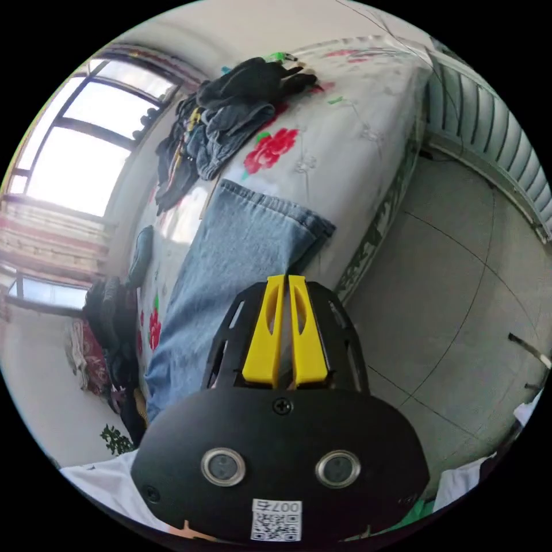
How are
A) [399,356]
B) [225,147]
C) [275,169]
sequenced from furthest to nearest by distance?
[399,356]
[225,147]
[275,169]

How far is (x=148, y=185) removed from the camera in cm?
126.5

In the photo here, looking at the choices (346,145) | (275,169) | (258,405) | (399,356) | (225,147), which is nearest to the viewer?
(258,405)

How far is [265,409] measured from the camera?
4.3 centimetres

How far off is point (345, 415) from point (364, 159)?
268 mm

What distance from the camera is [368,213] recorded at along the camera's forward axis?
0.194 metres

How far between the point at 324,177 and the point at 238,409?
0.253 meters

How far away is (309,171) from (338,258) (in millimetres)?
139

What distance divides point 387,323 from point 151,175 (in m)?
2.487

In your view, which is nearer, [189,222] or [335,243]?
[335,243]

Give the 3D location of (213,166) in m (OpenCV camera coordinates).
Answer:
(-0.181, -0.320, 0.363)

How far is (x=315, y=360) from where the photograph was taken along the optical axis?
0.065 meters

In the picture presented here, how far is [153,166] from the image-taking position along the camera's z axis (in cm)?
119.2

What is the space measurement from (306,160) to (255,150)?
173 millimetres

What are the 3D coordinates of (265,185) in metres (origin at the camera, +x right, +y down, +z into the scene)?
(-0.022, -0.170, 0.257)

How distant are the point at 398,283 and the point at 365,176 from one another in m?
0.785

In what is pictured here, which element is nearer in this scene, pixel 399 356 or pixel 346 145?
pixel 346 145

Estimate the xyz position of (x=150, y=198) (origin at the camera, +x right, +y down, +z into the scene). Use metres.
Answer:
(-1.181, -0.772, 1.098)

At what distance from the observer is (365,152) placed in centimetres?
16.6

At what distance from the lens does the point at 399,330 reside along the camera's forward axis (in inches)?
27.41

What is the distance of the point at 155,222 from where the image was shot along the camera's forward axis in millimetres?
729

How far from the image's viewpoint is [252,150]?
0.309 meters
